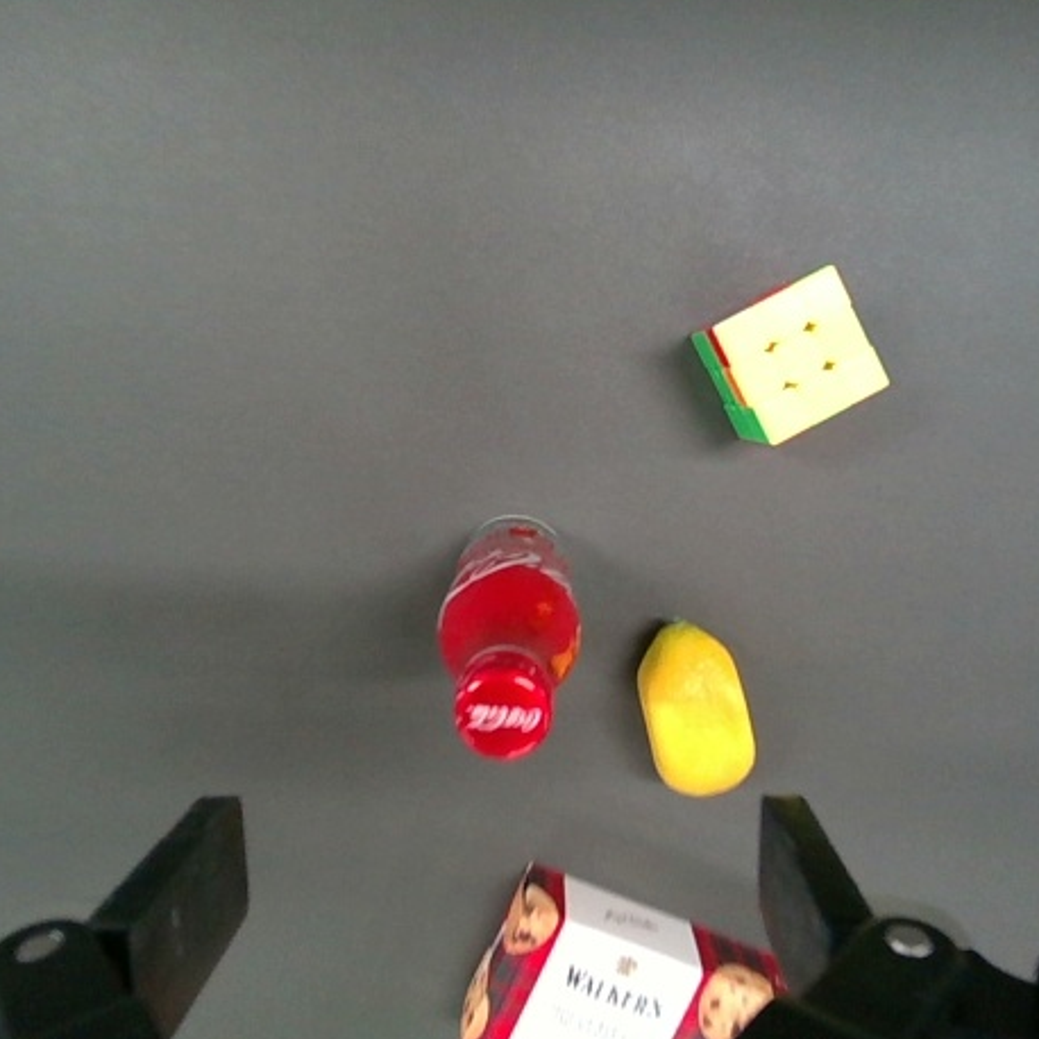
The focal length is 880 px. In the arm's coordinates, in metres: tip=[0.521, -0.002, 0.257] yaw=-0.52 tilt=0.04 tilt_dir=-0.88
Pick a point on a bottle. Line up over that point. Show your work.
Bottle: pixel (509, 634)
Going straight down, the gripper lands at: (505, 640)
Gap right in the image ≈ 0.000 m
Gap up in the image ≈ -0.004 m
Image right, in the arm's axes = (cos(yaw), sin(yaw)) = (cos(-0.52), sin(-0.52)) = (0.868, -0.497)
Image up, in the arm's axes = (-sin(yaw), cos(yaw)) = (0.497, 0.868)
Move = gap right × image right + gap up × image up = 0.000 × (0.868, -0.497) + (-0.004) × (0.497, 0.868) = (-0.002, -0.003) m
New position = tip + move = (0.521, -0.002) + (-0.002, -0.003) = (0.519, -0.005) m
Distance to move = √((-0.002)² + (-0.003)²) = 0.004 m
Lined up to begin with (within 0.02 m)? 0.004 < 0.02, so yes
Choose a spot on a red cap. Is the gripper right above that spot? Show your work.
Red cap: pixel (504, 690)
Going straight down, the gripper lands at: (505, 640)
Gap right in the image ≈ -0.001 m
Gap up in the image ≈ -0.010 m
Image right, in the arm's axes = (cos(yaw), sin(yaw)) = (cos(-0.52), sin(-0.52)) = (0.868, -0.497)
Image up, in the arm's axes = (-sin(yaw), cos(yaw)) = (0.497, 0.868)
Move = gap right × image right + gap up × image up = -0.001 × (0.868, -0.497) + (-0.010) × (0.497, 0.868) = (-0.006, -0.008) m
New position = tip + move = (0.521, -0.002) + (-0.006, -0.008) = (0.515, -0.010) m
Distance to move = √((-0.006)² + (-0.008)²) = 0.010 m
Lined up (within 0.02 m)? 0.010 < 0.02, so yes
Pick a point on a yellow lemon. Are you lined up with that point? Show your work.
Yellow lemon: pixel (690, 693)
Going straight down, the gripper lands at: (505, 640)
Gap right in the image ≈ 0.079 m
Gap up in the image ≈ -0.063 m
Image right, in the arm's axes = (cos(yaw), sin(yaw)) = (cos(-0.52), sin(-0.52)) = (0.868, -0.497)
Image up, in the arm's axes = (-sin(yaw), cos(yaw)) = (0.497, 0.868)
Move = gap right × image right + gap up × image up = 0.079 × (0.868, -0.497) + (-0.063) × (0.497, 0.868) = (0.037, -0.094) m
New position = tip + move = (0.521, -0.002) + (0.037, -0.094) = (0.558, -0.096) m
Distance to move = √(0.037² + (-0.094)²) = 0.101 m
Lined up (within 0.02 m)? 0.101 ≥ 0.02, so no
